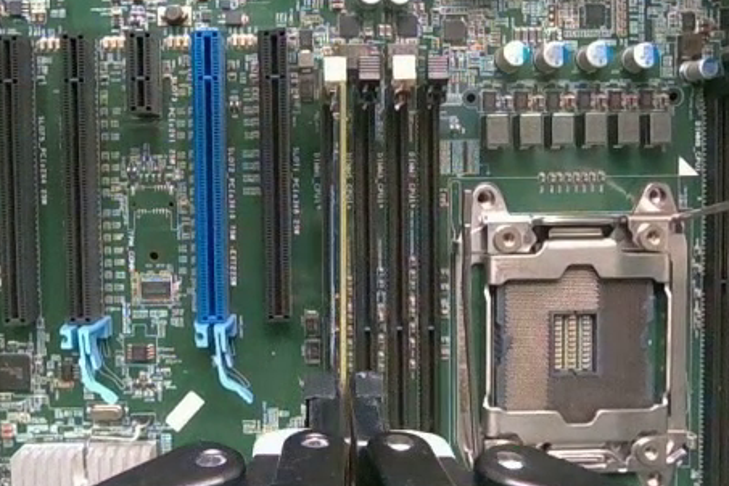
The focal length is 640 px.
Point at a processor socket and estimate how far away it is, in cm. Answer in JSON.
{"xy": [578, 317], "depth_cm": 20.6}
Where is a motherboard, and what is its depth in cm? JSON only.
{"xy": [277, 144], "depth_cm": 20.1}
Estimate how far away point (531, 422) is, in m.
0.204
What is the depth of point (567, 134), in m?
0.200
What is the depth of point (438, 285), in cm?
20.5
